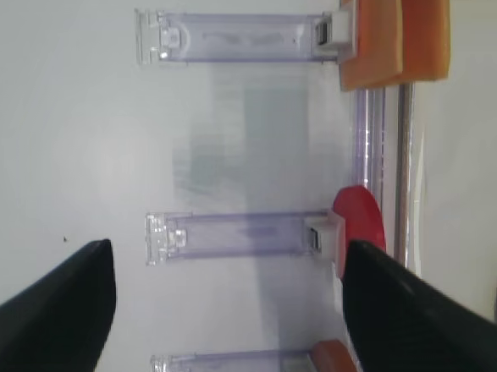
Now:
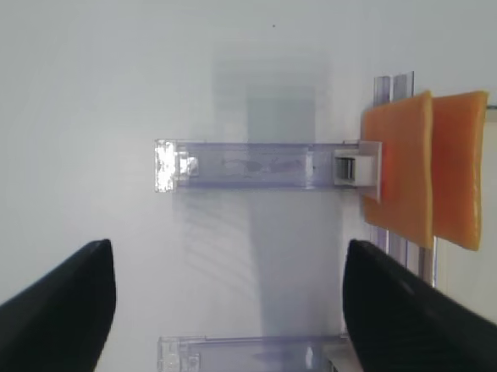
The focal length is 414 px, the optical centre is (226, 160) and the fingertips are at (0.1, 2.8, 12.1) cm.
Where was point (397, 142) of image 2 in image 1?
out of view
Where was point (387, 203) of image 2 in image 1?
[362, 57]
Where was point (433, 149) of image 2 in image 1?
out of view
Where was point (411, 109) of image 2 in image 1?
out of view
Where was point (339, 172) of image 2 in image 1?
[318, 41]
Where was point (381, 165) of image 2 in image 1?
[356, 20]
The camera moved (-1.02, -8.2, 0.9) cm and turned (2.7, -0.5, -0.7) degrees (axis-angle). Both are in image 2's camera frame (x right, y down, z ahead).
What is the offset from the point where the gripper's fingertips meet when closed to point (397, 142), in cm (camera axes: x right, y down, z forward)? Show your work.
Same point in image 1: out of view, so can't triangulate
Estimated depth ≈ 25.2 cm
Right of the camera = (x − centre x) × depth ÷ focal length = (397 − 226) × 25.2 ÷ 414 = 10.4 cm
Down from the camera = (y − centre y) × depth ÷ focal length = (142 − 160) × 25.2 ÷ 414 = -1.1 cm
Offset = (right, down, depth) − fingertips = (10.4, -1.1, 25.2) − (0.1, 2.8, 12.1) = (10.3, -3.9, 13.1) cm
If I closed now, would that point be between the fingertips? no
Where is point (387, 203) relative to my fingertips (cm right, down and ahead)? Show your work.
Same point in image 1: (362, 57)
Lens distortion: small
With the camera's turn undone = (362, 57) rotated by (-2.7, 0.5, 0.7) degrees = (366, 79)
Disparity in y = 79 − 203 = -124 px
Pixels from centre = 79 − 160 = -81 px
Depth = (focal length × move down − pixels from centre × move ahead) ÷ disparity = (414 × (-8.2) − (-81) × 0.9) ÷ (-124) = (-3394.8 − (-72.9)) ÷ (-124) = -3321.9 ÷ (-124) = 26.8 cm
Right of the camera = (x − centre x) × depth ÷ focal length = (387 − 226) × 26.8 ÷ 414 = 10.4 cm
Down from the camera = (y − centre y) × depth ÷ focal length = (203 − 160) × 26.8 ÷ 414 = 2.8 cm
Offset = (right, down, depth) − fingertips = (10.4, 2.8, 26.8) − (0.1, 2.8, 12.1) = (10.3, 0.0, 14.7) cm
If I closed now, would that point be between the fingertips? no
